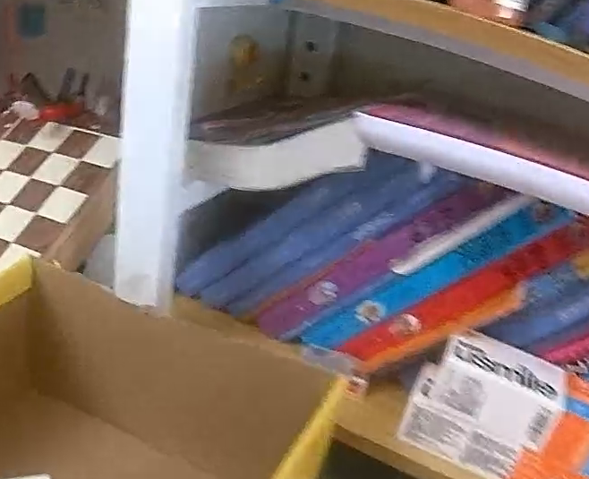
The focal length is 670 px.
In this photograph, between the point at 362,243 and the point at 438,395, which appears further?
the point at 362,243

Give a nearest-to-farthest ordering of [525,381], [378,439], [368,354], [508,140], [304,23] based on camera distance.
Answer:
1. [508,140]
2. [525,381]
3. [378,439]
4. [368,354]
5. [304,23]

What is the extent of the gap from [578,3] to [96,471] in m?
0.448

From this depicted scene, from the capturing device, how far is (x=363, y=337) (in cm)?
51.1

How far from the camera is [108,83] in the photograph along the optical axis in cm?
76.7

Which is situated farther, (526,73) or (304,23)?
(304,23)

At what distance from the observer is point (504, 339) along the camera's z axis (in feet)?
1.536

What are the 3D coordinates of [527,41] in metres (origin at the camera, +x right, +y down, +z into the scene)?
(0.128, -0.111, 0.339)

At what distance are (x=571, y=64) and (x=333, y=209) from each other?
217 millimetres

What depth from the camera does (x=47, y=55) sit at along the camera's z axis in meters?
0.795

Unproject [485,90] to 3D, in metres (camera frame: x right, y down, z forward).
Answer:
(0.180, -0.143, 0.600)

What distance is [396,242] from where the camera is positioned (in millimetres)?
481

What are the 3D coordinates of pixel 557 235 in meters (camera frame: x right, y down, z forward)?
(0.180, -0.010, 0.435)

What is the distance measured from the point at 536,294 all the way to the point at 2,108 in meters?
0.589

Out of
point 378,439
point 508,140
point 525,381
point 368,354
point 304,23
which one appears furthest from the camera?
point 304,23

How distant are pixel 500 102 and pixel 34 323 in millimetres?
448

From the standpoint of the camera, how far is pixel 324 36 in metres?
0.647

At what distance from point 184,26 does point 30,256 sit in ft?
0.634

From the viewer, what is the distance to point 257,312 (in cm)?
54.4

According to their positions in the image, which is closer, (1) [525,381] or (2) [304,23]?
(1) [525,381]

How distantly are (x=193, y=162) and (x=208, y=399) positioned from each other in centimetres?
16.6

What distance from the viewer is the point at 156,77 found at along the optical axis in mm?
410

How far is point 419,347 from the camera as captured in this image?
0.476 metres
